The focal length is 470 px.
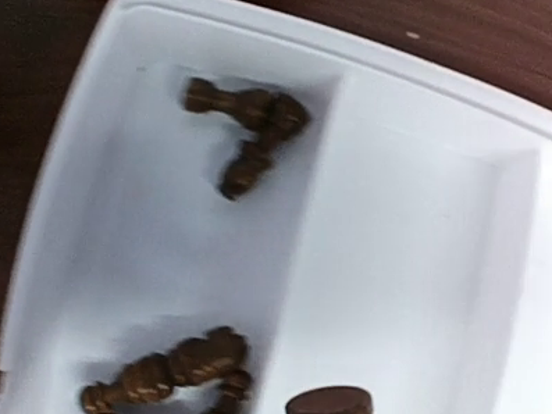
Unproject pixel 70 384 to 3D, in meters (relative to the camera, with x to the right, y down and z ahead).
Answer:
(-0.079, 0.064, 0.157)

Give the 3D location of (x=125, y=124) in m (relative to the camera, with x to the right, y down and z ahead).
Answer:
(-0.059, -0.033, 0.176)

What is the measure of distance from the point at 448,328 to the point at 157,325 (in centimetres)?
11.2

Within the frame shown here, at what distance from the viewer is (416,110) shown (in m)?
0.166

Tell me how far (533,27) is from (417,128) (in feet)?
0.351

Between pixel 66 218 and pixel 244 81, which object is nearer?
pixel 66 218

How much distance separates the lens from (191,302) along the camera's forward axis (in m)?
0.167

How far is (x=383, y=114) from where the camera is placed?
0.570ft

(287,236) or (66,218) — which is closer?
(66,218)

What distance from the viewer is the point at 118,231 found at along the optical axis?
0.170 meters

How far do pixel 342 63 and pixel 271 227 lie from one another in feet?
0.212

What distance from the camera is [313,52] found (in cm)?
15.1

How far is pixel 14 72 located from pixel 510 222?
0.225 metres

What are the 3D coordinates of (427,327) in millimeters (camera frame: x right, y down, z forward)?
(59, 47, 172)

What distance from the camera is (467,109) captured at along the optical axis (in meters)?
0.155

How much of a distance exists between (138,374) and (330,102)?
4.47 inches

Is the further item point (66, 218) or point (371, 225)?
point (371, 225)

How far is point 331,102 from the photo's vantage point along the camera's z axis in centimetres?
15.8

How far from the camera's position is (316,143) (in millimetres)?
181

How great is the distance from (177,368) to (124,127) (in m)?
0.093

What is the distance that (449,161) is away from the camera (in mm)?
184
